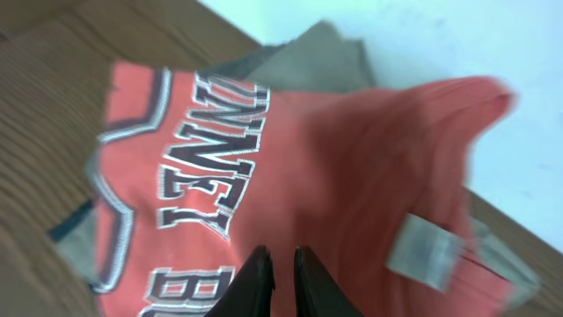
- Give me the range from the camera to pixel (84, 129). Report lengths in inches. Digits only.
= 12.1
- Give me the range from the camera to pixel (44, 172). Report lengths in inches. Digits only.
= 11.2
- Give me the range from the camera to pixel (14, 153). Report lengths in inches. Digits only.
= 11.3
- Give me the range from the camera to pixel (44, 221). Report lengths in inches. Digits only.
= 10.4
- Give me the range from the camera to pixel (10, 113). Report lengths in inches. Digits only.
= 12.0
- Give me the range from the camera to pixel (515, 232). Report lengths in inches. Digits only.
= 12.4
